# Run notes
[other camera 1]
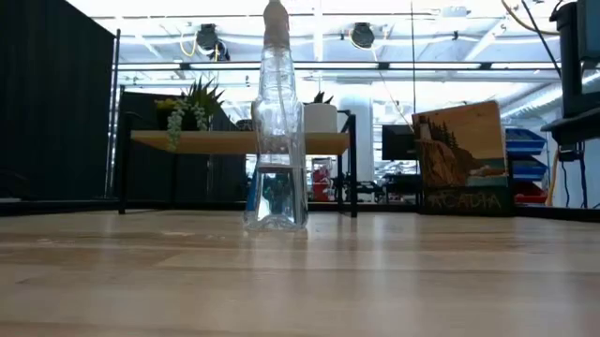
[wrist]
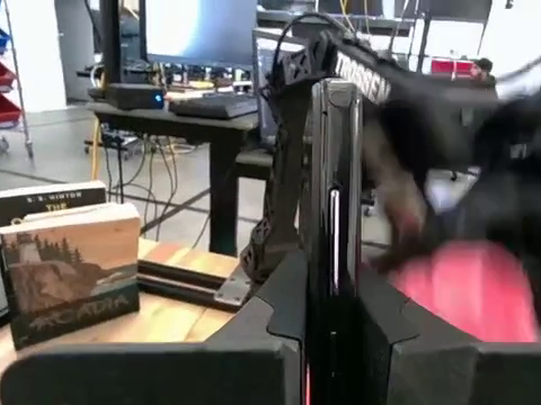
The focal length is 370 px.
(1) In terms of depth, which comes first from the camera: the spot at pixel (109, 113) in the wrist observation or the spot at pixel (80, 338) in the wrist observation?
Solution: the spot at pixel (80, 338) in the wrist observation
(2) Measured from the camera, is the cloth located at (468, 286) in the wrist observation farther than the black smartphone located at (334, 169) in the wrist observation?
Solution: yes
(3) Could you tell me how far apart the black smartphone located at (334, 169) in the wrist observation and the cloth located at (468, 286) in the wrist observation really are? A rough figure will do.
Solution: 11 centimeters
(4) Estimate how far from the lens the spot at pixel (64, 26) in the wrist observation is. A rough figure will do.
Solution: 528 centimeters
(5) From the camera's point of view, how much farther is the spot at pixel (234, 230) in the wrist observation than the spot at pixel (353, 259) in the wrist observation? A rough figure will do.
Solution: 96 centimeters
